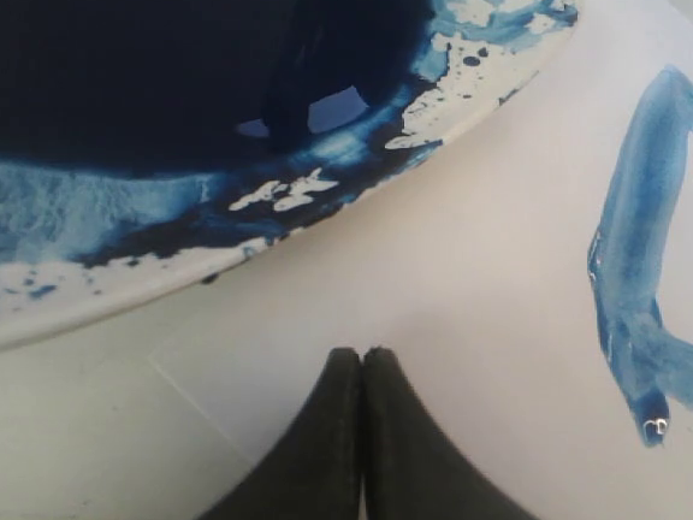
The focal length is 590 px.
What's the z-distance of the surface at x=394, y=53 from the camera? Report lengths in centimetres.

Close to 17.3 centimeters.

closest to cam between the triangle at x=627, y=275 and the surface at x=247, y=173?

The surface at x=247, y=173 is nearer the lens.

What's the z-distance of the surface at x=683, y=198 from the camera? Report lengths in centimetres.

The camera is 21.9 centimeters from the surface at x=683, y=198.

What's the depth of the surface at x=178, y=400 in this frame? Report lengths in centimetres.

Roughly 11.5 centimeters from the viewpoint.

